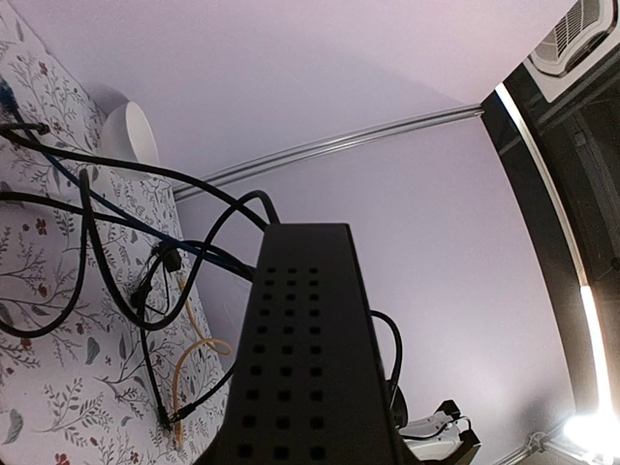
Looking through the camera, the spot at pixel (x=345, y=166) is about 86.2 cm away.
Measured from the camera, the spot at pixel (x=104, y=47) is 32.3 cm away.
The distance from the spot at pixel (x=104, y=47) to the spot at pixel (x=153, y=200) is 32.1 cm.
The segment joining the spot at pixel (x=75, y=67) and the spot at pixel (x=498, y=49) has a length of 82.3 cm.
